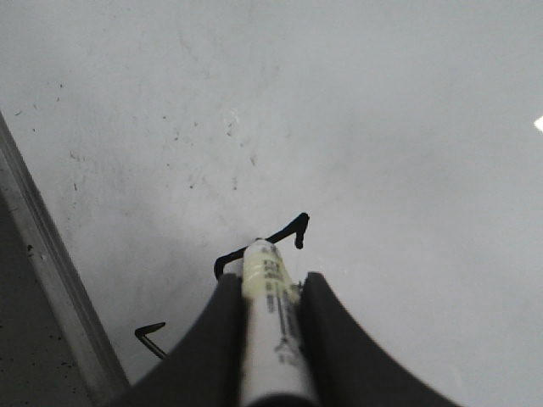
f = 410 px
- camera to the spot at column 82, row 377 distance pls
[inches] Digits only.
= 7.9
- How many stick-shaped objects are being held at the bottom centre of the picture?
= One
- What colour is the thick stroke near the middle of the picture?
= Black
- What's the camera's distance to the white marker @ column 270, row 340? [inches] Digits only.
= 3.5
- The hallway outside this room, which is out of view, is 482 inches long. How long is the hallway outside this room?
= 482 inches
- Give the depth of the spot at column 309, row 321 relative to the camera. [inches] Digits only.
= 3.6
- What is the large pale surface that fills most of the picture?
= It looks like a whiteboard.
